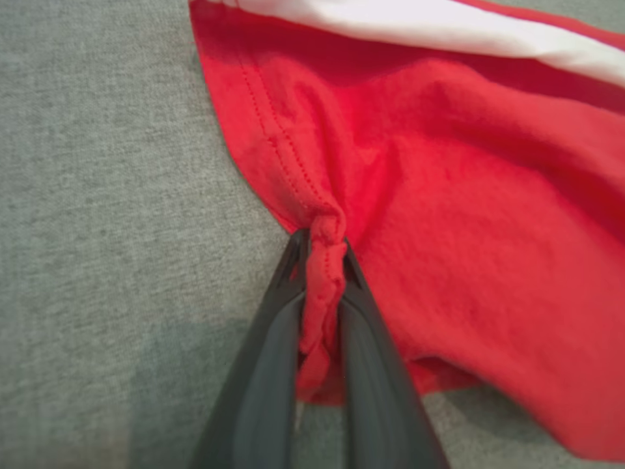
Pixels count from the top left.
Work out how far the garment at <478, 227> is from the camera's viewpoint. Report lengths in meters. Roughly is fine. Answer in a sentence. Its depth is about 0.10 m.
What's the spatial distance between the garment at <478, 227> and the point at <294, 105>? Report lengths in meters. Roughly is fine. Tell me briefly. About 0.07 m apart.
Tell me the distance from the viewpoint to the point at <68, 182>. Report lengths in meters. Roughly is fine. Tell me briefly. Maybe 0.08 m.
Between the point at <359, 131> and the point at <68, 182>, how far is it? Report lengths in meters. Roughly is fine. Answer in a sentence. I get 0.09 m.
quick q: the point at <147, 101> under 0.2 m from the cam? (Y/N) Y.
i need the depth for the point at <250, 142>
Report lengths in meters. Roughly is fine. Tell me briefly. Roughly 0.10 m from the viewpoint.
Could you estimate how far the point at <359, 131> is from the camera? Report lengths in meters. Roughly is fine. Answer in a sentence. The depth is 0.11 m.
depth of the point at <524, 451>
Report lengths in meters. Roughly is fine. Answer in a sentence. I'd estimate 0.09 m.
